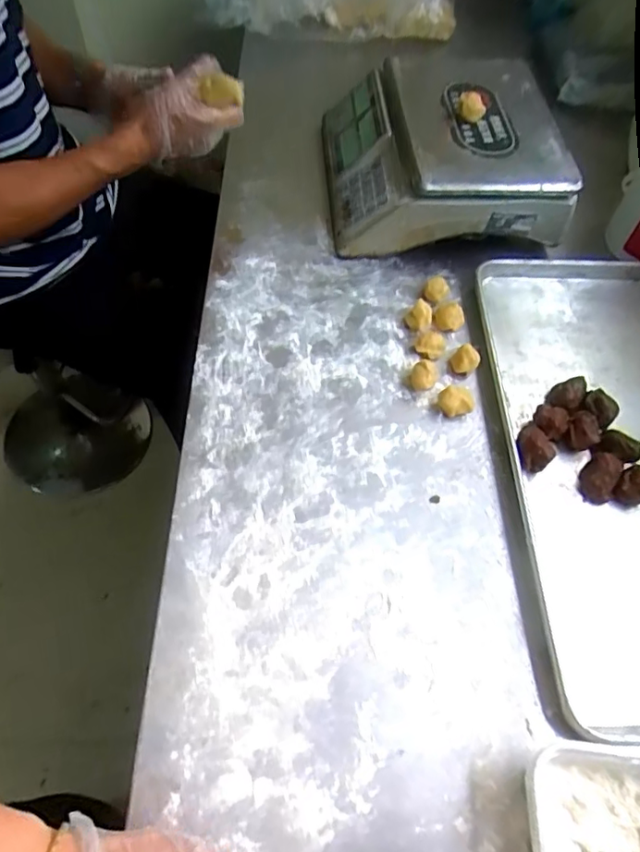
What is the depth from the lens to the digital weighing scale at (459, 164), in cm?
85.6
